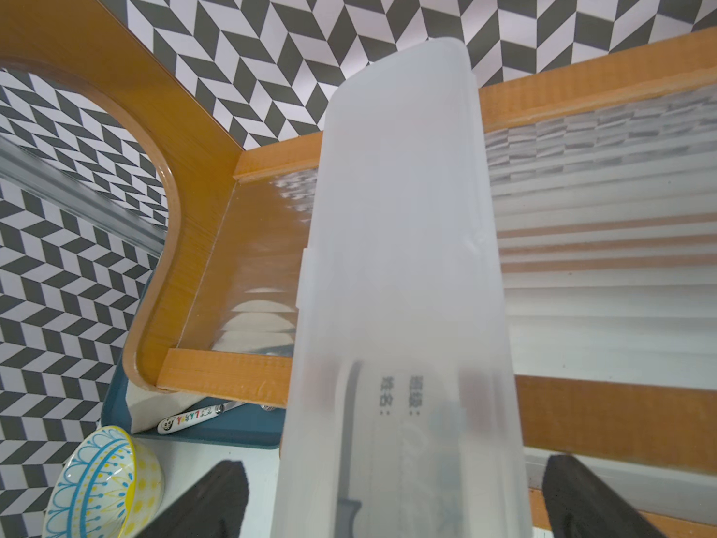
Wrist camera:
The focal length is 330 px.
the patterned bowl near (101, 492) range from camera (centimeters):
34.9
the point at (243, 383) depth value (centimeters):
14.8
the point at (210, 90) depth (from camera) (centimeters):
30.3
